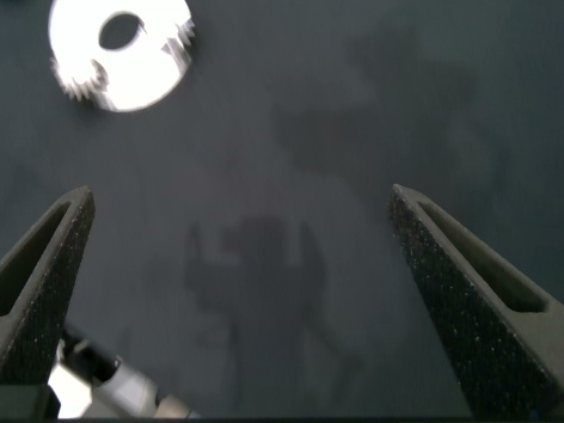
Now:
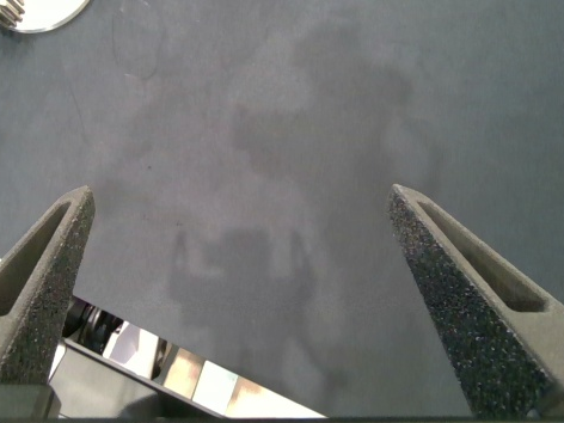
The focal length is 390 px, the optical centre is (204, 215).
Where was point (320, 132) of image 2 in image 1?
[376, 264]
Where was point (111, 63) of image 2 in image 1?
[183, 155]
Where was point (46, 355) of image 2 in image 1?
on the gripper
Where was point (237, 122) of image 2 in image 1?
[295, 237]
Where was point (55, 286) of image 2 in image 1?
on the gripper
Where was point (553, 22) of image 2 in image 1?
out of view
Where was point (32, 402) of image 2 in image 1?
on the gripper
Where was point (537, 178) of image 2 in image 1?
out of view
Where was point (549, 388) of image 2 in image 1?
on the gripper
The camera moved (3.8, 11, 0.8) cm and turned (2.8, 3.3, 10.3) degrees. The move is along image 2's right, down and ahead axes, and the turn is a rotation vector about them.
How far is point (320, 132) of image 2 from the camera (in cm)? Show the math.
Match in image 1: (376, 264)
Lens distortion: small
With the camera's turn undone = (376, 264) rotated by (-2.8, -3.3, -10.3) degrees = (358, 253)
Disparity in y = 253 - 132 = 121 px
Pixels from centre = 253 - 215 = 38 px
Depth = (focal length × move down - pixels from centre × move ahead) / disparity = (390 × 11 - 38 × 0.8) / 121 = (4290 - 30.4) / 121 = 4259.6 / 121 = 35.2 cm
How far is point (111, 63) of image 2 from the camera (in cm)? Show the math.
Match in image 1: (183, 155)
Lens distortion: small
With the camera's turn undone = (183, 155) rotated by (-2.8, -3.3, -10.3) degrees = (152, 181)
Disparity in y = 181 - 63 = 118 px
Pixels from centre = 181 - 215 = -34 px
Depth = (focal length × move down - pixels from centre × move ahead) / disparity = (390 × 11 - (-34) × 0.8) / 118 = (4290 - (-27.2)) / 118 = 4317.2 / 118 = 36.6 cm
